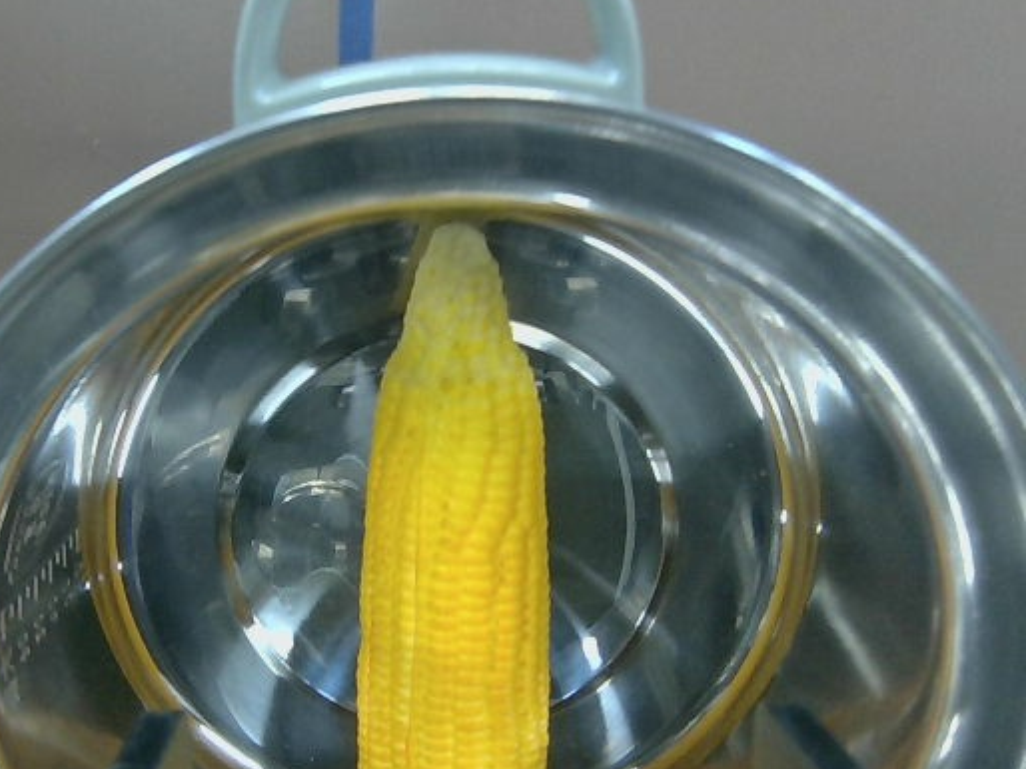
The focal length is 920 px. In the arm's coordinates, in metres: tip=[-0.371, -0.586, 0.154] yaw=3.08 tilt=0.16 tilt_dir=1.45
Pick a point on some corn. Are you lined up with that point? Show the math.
Corn: pixel (452, 668)
Where the gripper would land: (447, 575)
Gap right in the image ~ 0.001 m
Gap up in the image ~ -0.024 m
Image right, in the arm's axes = (cos(yaw), sin(yaw)) = (cos(3.08), sin(3.08)) = (-0.998, 0.062)
Image up, in the arm's axes = (-sin(yaw), cos(yaw)) = (-0.062, -0.998)
Move = gap right * image right + gap up * image up = 0.001 * (-0.998, 0.062) + (-0.024) * (-0.062, -0.998) = (0.000, 0.024) m
Target = tip + move = (-0.371, -0.586) + (0.000, 0.024) = (-0.371, -0.562) m
Length of the move = sqrt(0.000**2 + 0.024**2) = 0.024 m
Lined up (within 0.02 m)? 0.024 >= 0.02, so no
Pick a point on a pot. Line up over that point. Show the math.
Pot: pixel (114, 524)
Where the gripper would land: (447, 575)
Gap right in the image ~ -0.092 m
Gap up in the image ~ -0.004 m
Image right, in the arm's axes = (cos(yaw), sin(yaw)) = (cos(3.08), sin(3.08)) = (-0.998, 0.062)
Image up, in the arm's axes = (-sin(yaw), cos(yaw)) = (-0.062, -0.998)
Move = gap right * image right + gap up * image up = -0.092 * (-0.998, 0.062) + (-0.004) * (-0.062, -0.998) = (0.092, -0.002) m
Target = tip + move = (-0.371, -0.586) + (0.092, -0.002) = (-0.279, -0.588) m
Length of the move = sqrt(0.092**2 + (-0.002)**2) = 0.092 m
Lined up to begin with (within 0.02 m)? 0.092 >= 0.02, so no
